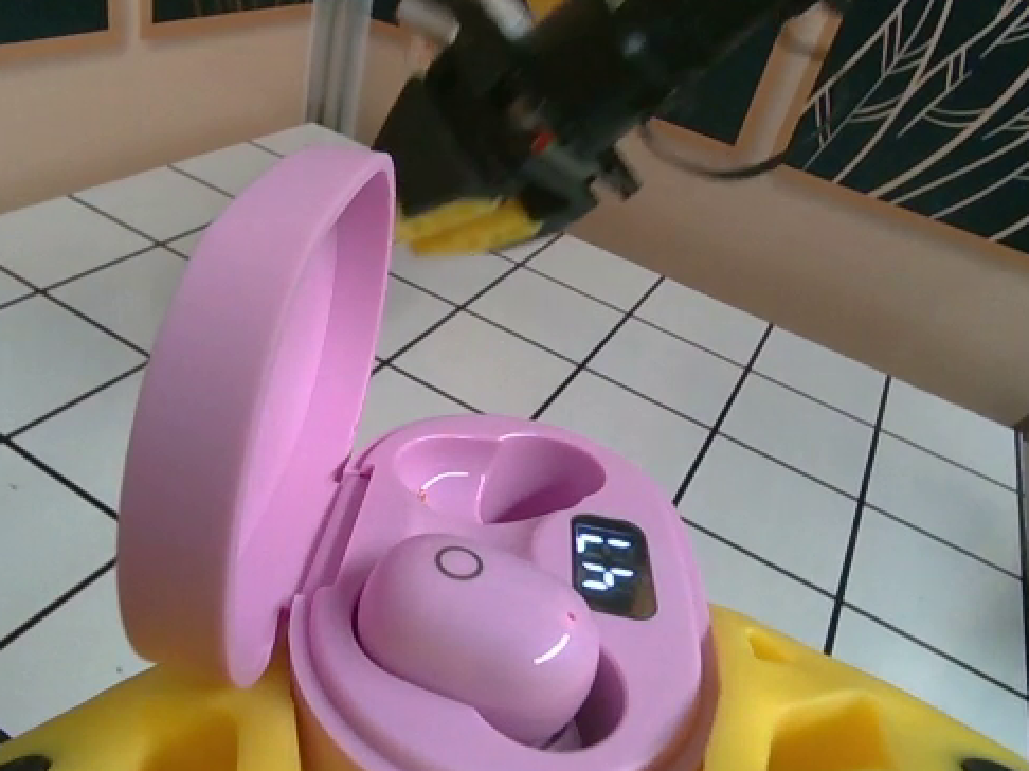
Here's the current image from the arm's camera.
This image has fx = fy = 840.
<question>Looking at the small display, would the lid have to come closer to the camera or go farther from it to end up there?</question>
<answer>Farther</answer>
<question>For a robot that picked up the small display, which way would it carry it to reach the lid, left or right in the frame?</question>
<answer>Left</answer>
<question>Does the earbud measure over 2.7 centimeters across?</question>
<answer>No</answer>
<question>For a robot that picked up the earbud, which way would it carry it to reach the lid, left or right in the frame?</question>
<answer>Left</answer>
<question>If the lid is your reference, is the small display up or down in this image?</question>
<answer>Down</answer>
